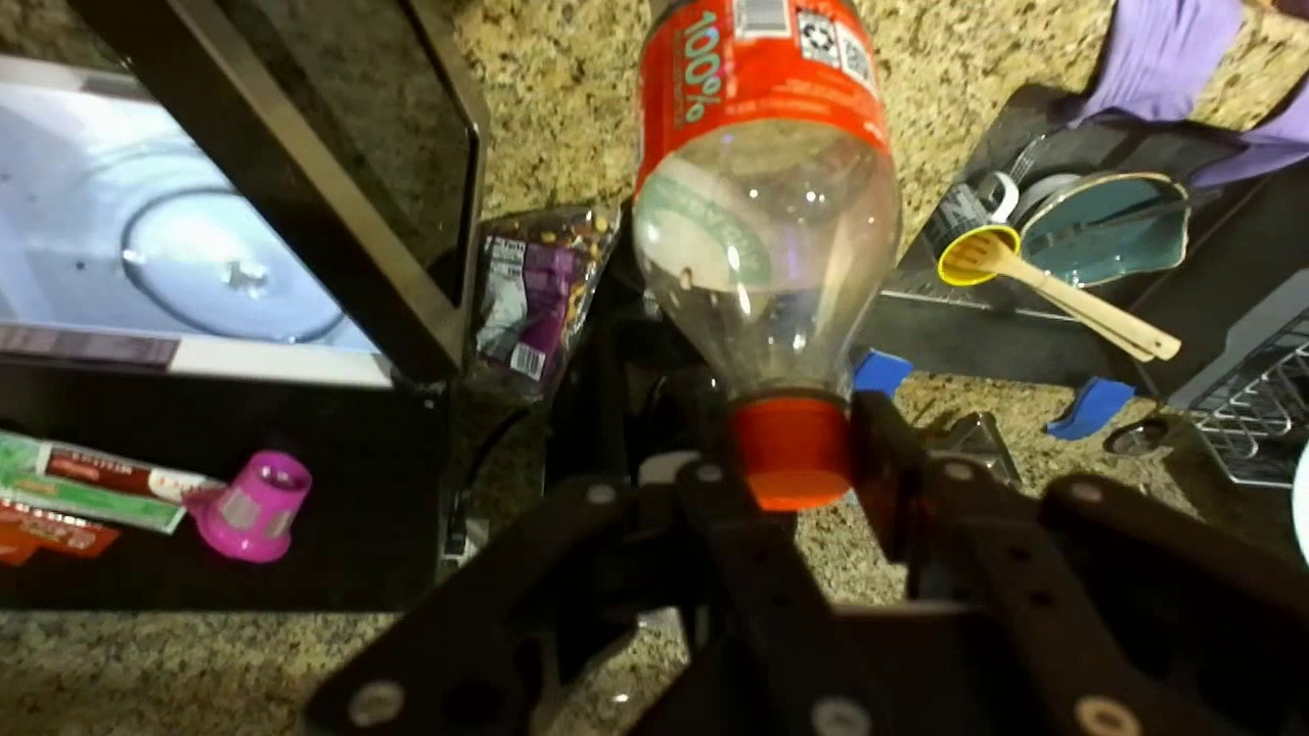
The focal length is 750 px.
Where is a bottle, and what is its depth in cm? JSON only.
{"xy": [765, 211], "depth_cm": 16.3}
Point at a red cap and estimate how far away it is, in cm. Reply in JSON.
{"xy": [793, 446], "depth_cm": 15.4}
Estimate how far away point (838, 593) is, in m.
0.87
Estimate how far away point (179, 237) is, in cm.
61.4
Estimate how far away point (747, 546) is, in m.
0.10
